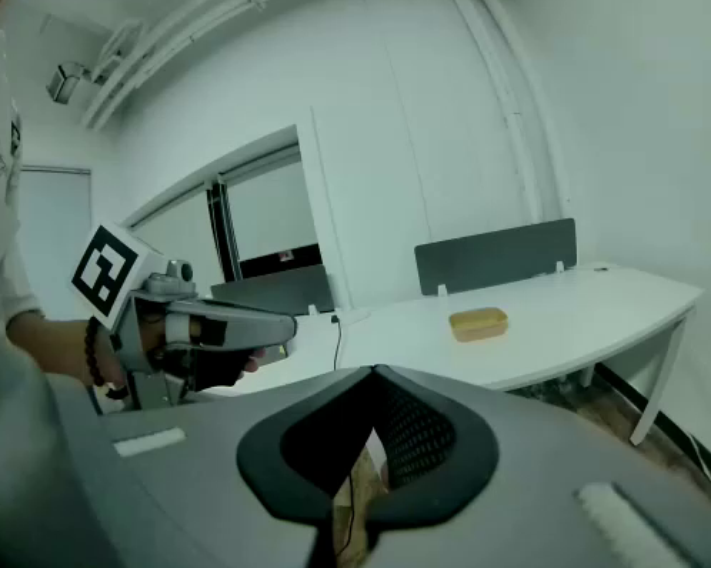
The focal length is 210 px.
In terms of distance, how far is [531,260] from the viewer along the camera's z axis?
2.613 ft

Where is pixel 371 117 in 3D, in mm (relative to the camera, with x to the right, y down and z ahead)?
(71, -839, 906)

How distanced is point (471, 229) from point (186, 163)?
1.881 m

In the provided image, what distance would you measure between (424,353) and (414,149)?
3.014ft

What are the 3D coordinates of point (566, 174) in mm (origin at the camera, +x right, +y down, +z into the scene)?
(1005, -504, 678)

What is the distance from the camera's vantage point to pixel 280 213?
1.315 meters

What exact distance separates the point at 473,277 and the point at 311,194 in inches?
34.78

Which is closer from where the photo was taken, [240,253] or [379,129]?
[379,129]

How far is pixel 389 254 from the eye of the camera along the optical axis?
3.456 feet

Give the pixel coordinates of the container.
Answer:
(477, 323)

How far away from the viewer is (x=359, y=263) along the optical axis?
109.4cm

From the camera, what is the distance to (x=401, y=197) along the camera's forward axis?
0.976 metres

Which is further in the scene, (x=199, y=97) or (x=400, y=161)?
(x=199, y=97)

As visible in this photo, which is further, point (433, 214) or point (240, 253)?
point (240, 253)

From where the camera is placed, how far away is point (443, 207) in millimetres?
946

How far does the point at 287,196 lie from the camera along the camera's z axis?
1280mm

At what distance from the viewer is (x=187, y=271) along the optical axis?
0.624 ft

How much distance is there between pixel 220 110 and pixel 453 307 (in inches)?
70.83
